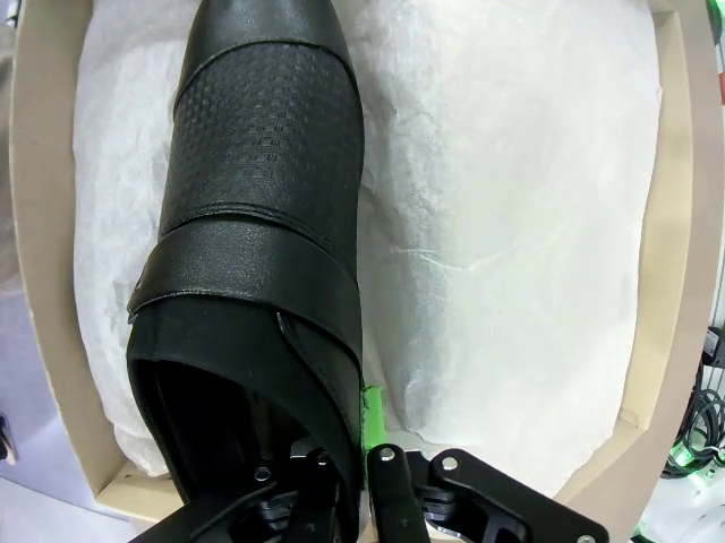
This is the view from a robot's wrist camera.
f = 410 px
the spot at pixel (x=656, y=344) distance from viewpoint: 237 mm.
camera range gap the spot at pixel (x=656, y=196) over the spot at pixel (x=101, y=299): 36 mm.
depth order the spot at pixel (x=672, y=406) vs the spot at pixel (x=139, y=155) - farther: The spot at pixel (x=672, y=406).
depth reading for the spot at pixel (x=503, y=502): 80 mm.
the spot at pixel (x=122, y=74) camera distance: 160 mm.
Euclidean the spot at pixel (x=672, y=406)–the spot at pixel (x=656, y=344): 66 mm.
